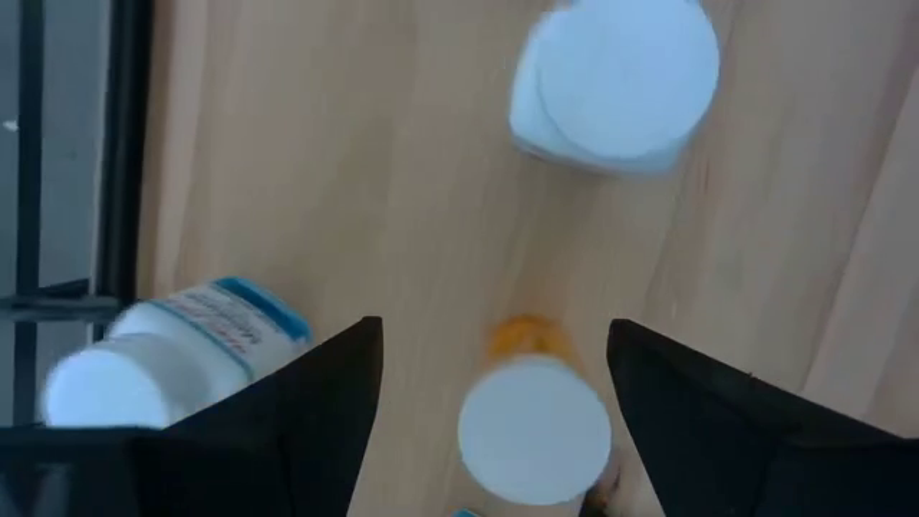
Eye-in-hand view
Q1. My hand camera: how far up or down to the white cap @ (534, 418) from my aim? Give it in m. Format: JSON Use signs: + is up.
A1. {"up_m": -0.032}

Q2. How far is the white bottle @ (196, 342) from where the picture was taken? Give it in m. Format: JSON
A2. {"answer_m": 0.152}

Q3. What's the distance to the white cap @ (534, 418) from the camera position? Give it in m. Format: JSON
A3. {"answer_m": 0.132}

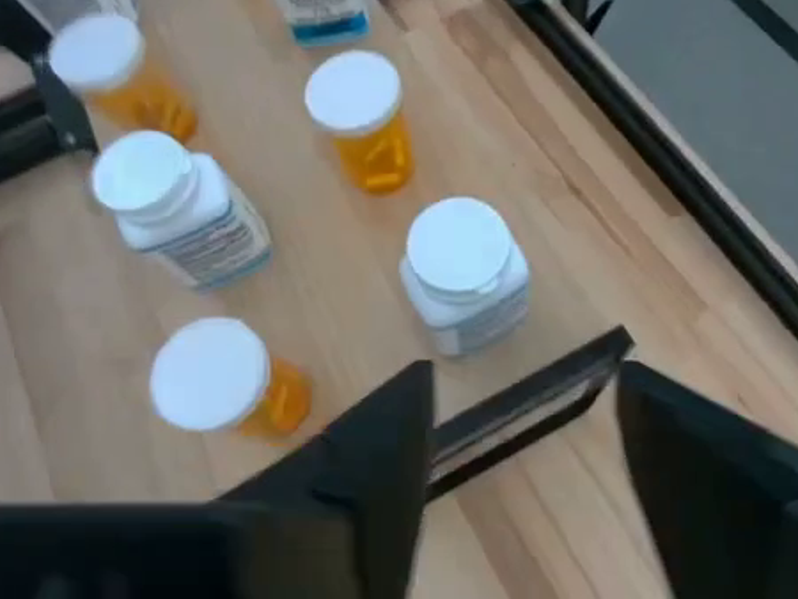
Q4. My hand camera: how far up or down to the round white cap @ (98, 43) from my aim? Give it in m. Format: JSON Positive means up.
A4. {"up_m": 0.068}

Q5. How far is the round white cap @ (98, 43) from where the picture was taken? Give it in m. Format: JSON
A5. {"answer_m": 0.288}

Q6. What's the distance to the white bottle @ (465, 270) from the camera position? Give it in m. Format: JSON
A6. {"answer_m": 0.216}

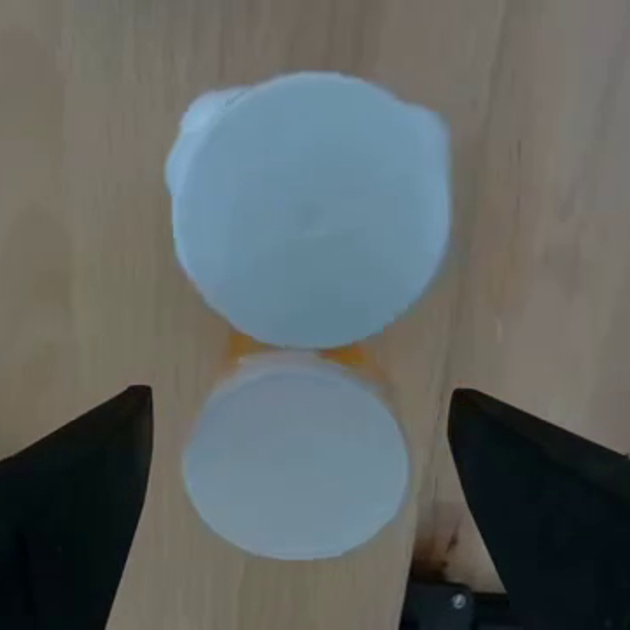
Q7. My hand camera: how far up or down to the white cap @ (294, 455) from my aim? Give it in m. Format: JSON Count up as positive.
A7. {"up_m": -0.005}

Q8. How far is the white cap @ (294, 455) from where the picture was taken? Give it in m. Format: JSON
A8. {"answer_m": 0.107}

